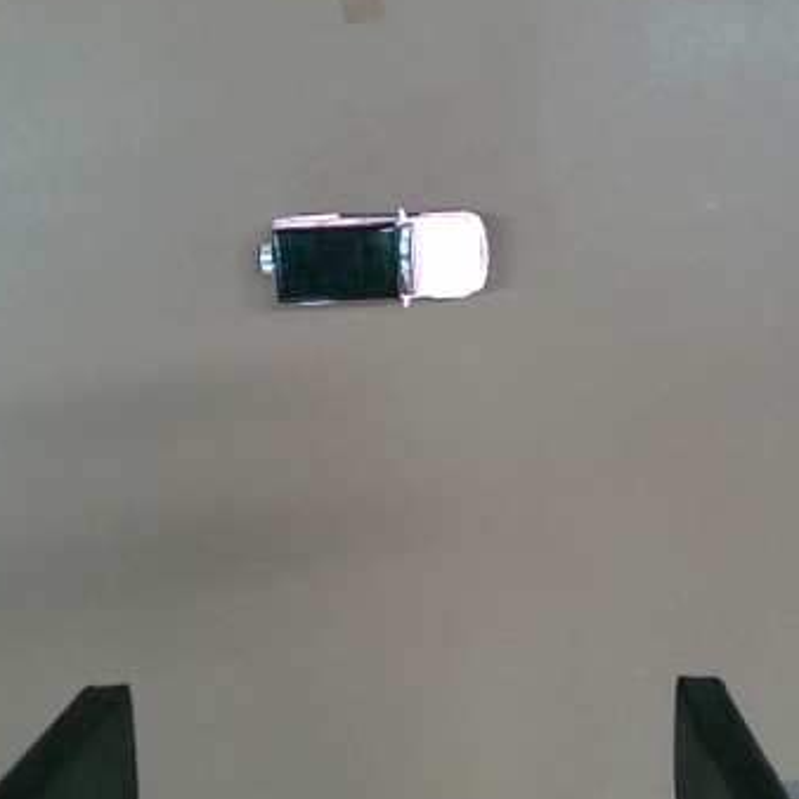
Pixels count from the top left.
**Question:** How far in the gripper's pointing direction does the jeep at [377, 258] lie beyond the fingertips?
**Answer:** 15.2 inches

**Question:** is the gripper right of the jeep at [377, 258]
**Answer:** yes

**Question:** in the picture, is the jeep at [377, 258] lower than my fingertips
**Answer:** no

